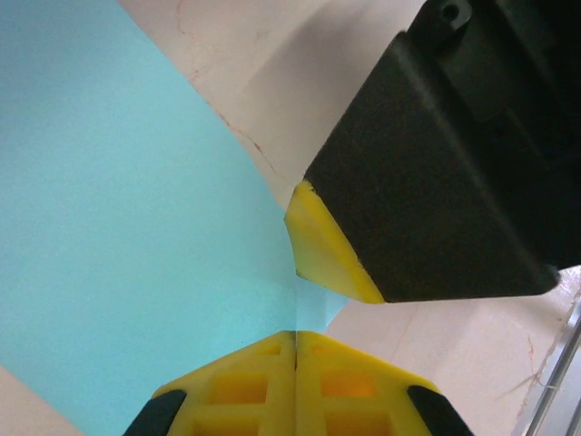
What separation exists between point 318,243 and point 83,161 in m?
0.08

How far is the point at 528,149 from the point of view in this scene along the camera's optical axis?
0.228ft

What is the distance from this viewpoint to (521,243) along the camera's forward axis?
69mm

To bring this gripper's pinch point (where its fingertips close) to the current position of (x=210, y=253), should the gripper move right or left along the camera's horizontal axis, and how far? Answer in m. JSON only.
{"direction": "left", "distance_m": 0.031}

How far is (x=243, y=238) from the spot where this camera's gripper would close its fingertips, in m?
0.06

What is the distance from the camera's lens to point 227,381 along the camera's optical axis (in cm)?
7.1

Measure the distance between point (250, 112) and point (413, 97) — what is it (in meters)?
0.08

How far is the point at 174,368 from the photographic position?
0.12 metres

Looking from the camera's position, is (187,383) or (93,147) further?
(93,147)

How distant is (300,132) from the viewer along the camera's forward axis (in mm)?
148

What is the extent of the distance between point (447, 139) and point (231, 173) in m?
0.09

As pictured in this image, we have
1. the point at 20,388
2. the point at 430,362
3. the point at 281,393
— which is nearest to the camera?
the point at 281,393

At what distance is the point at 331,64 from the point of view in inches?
6.11

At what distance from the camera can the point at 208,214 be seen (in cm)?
13.2

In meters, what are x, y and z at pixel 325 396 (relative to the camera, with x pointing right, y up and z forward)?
(0.007, -0.035, 0.070)

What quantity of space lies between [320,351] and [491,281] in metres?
0.04

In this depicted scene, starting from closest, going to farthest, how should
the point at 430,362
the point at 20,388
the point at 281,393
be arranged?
the point at 281,393 < the point at 20,388 < the point at 430,362

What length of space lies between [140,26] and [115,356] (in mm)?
115

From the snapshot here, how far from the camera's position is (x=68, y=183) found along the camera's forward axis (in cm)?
11.6

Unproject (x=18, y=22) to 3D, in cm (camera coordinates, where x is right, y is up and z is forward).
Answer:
(-8.7, 6.2, 11.3)

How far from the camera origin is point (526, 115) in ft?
0.23

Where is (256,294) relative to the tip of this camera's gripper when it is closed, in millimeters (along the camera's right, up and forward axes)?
(-15, 5, 44)

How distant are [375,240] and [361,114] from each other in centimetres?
2.8

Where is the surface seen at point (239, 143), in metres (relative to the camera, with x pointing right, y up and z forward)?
(-0.020, 0.028, 0.138)

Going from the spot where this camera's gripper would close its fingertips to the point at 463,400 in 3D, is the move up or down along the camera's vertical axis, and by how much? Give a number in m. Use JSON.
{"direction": "down", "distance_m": 0.055}

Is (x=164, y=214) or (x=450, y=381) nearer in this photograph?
(x=164, y=214)
